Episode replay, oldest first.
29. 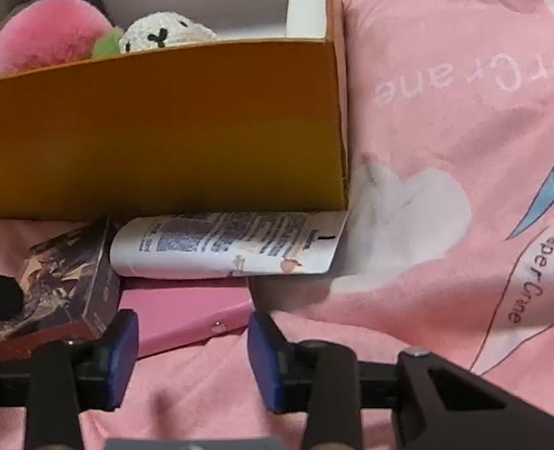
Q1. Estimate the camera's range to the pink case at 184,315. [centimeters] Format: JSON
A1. {"answer_cm": 21.0}

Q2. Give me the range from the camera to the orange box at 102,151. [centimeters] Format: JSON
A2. {"answer_cm": 21.7}

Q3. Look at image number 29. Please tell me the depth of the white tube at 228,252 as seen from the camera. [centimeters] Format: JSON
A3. {"answer_cm": 21.2}

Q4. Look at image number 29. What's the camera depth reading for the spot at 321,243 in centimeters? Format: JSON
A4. {"answer_cm": 21.4}

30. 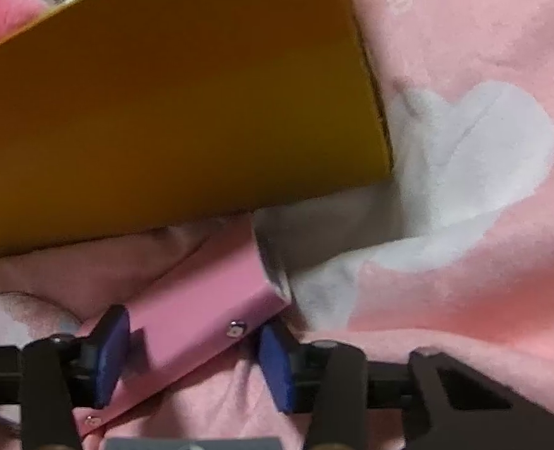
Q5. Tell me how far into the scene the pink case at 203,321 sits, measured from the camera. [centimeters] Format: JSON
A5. {"answer_cm": 13.9}

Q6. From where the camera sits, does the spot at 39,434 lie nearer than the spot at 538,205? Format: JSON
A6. {"answer": true}

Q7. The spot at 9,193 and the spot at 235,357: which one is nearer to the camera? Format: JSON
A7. {"answer": "spot at 235,357"}

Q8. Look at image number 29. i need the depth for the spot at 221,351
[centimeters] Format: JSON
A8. {"answer_cm": 20.3}

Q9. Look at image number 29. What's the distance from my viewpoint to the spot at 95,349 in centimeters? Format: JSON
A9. {"answer_cm": 9.9}

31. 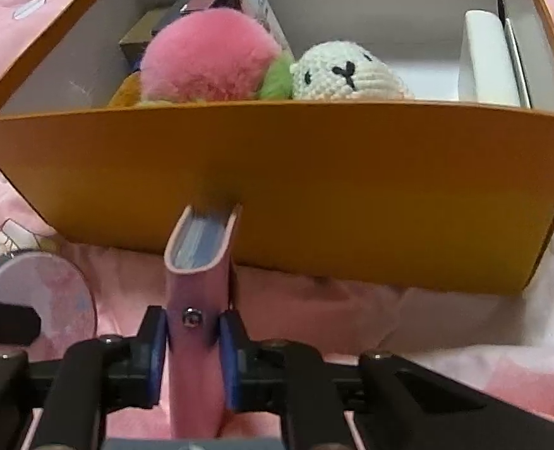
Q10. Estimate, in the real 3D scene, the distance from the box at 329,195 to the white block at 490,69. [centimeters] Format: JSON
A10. {"answer_cm": 12.6}

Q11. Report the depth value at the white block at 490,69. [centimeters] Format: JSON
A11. {"answer_cm": 23.0}

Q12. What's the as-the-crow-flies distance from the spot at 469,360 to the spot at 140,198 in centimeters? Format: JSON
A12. {"answer_cm": 17.7}

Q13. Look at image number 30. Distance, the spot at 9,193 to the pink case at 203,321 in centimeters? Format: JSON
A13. {"answer_cm": 10.8}

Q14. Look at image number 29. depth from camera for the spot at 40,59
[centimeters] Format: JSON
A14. {"answer_cm": 23.6}

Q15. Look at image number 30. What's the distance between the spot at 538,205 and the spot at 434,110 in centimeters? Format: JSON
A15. {"answer_cm": 5.8}

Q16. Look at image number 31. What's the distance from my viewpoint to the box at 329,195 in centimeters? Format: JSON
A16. {"answer_cm": 19.4}

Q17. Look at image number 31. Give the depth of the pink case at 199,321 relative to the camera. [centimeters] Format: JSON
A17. {"answer_cm": 12.5}

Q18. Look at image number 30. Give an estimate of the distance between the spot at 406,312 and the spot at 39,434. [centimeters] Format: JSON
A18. {"answer_cm": 10.8}

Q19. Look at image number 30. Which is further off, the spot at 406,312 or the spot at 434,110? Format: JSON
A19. {"answer": "spot at 434,110"}

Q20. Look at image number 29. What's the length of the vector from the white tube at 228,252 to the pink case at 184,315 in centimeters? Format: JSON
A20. {"answer_cm": 3.5}

